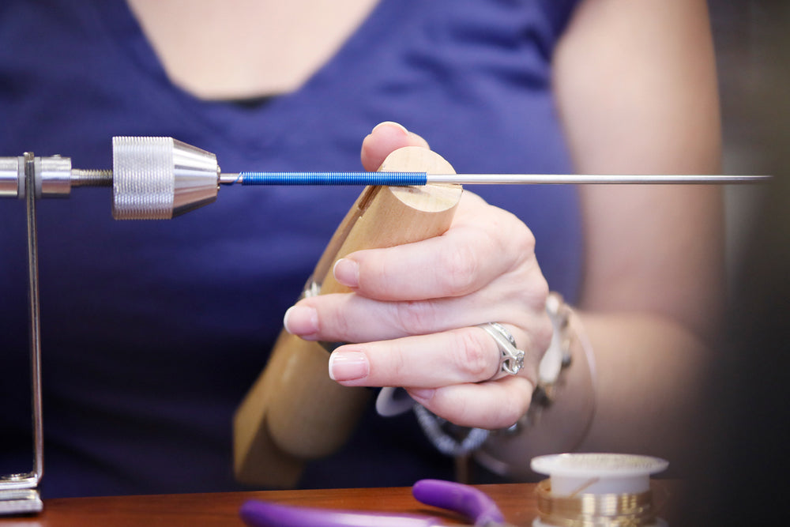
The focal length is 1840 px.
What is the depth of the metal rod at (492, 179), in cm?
62.5
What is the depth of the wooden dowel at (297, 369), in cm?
68.7
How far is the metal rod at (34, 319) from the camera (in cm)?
62.8
